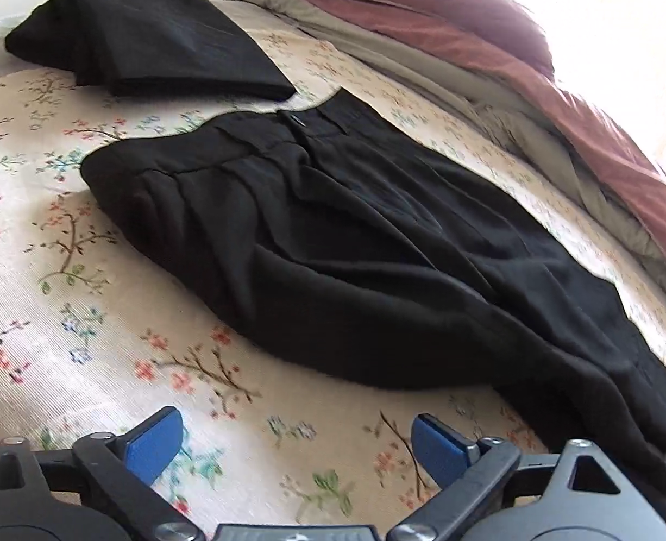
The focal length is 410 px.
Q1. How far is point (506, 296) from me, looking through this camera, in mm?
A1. Estimated at 251 mm.

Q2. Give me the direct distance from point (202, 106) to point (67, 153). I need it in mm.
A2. Looks like 133 mm.

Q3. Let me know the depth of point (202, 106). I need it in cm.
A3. Its depth is about 31.1 cm.

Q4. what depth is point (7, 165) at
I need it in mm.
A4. It's 179 mm away.

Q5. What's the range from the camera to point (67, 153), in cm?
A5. About 20.8 cm from the camera.

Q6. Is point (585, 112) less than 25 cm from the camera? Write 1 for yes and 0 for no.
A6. 0

